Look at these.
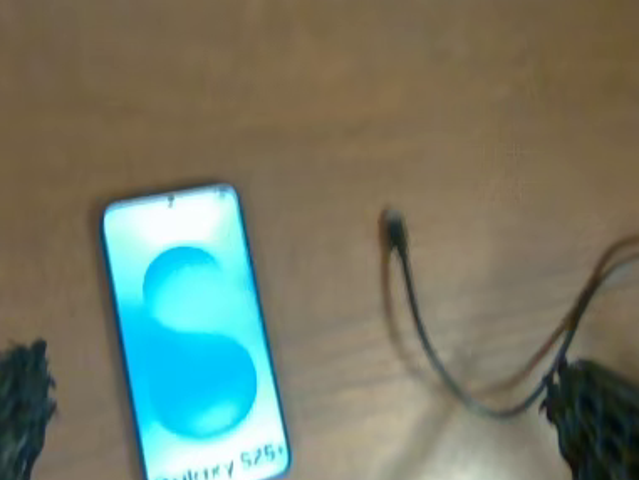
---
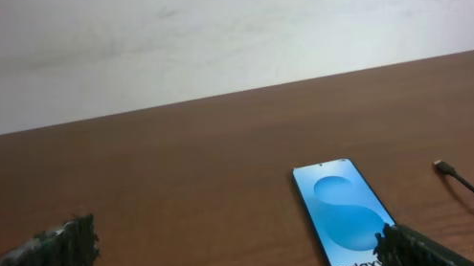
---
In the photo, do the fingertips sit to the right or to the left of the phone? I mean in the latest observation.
left
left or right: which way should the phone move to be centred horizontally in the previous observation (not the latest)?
right
